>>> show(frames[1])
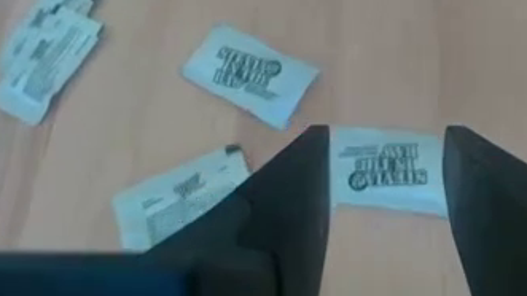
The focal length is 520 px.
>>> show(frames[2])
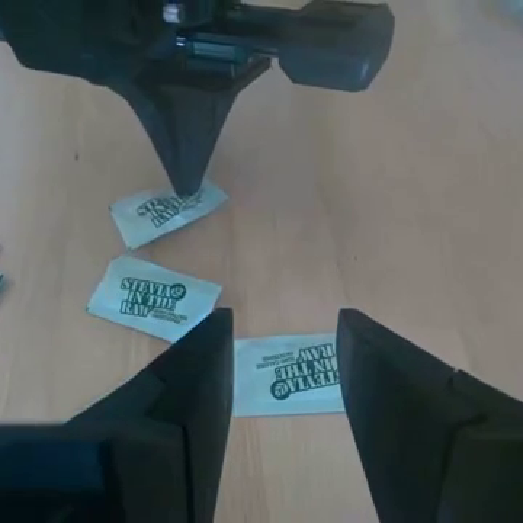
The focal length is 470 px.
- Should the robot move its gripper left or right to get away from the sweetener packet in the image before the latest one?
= left
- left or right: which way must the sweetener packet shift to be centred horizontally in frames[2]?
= right
